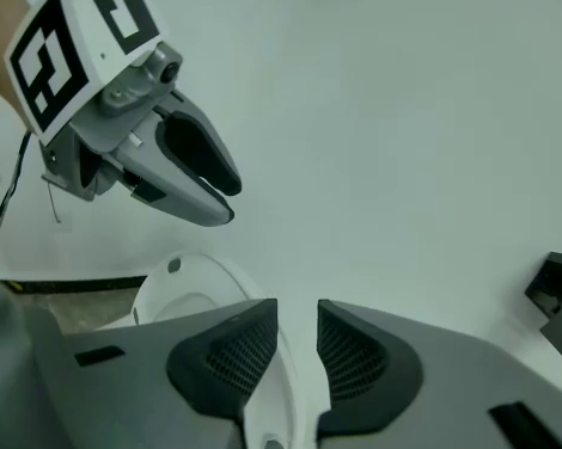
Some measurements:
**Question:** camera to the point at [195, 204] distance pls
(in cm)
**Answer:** 12.1 centimetres

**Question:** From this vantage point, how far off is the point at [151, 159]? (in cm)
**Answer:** 9.7 centimetres

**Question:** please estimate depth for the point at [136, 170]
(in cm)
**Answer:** 9.1 centimetres

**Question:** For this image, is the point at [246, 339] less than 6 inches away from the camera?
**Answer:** yes

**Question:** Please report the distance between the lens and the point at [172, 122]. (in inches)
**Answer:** 5.1 inches

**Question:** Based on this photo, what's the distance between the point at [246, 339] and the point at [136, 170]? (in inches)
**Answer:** 4.3 inches

